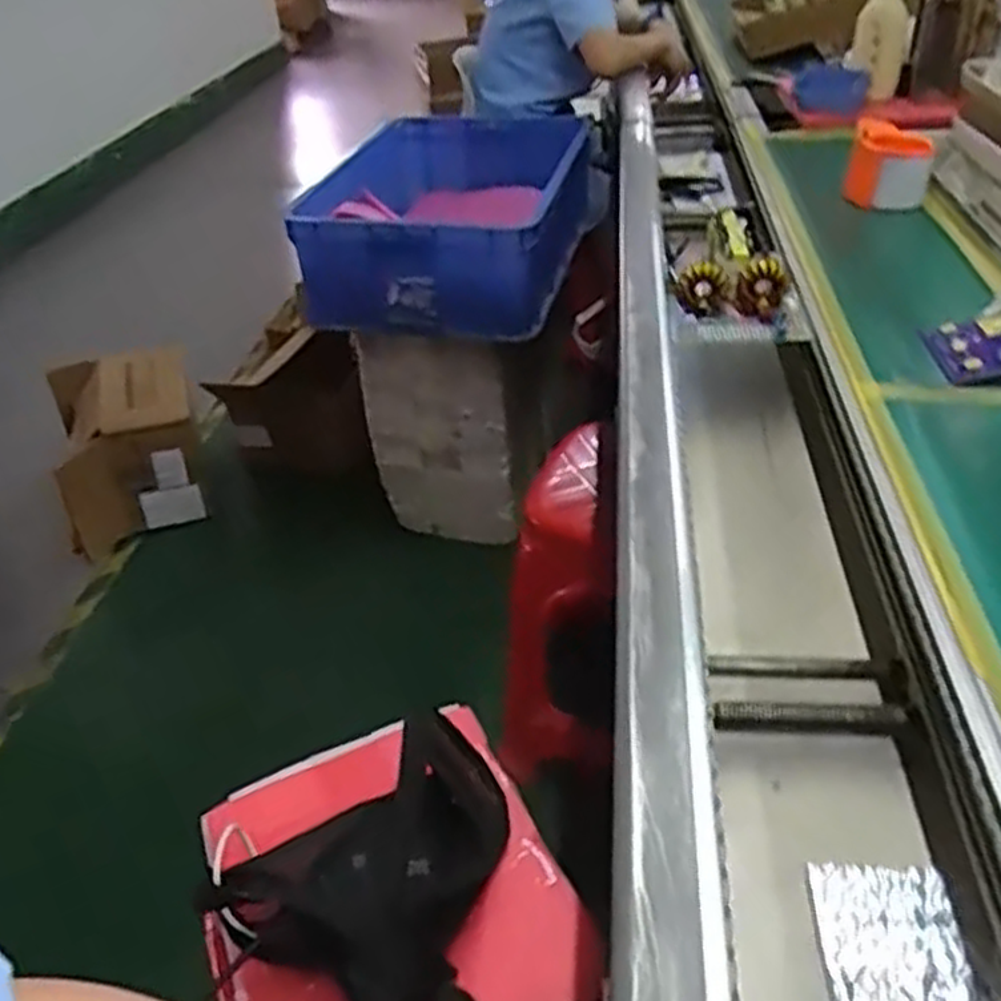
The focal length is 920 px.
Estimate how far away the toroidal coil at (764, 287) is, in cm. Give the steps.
Edge pixels: (761, 253), (761, 322)
True size ≈ 6.6 cm
Apparent size = 322 - 253 = 69 px
Distance = focal length × true size / apparent size = 920 × 6.6 / 69 = 88.0 cm
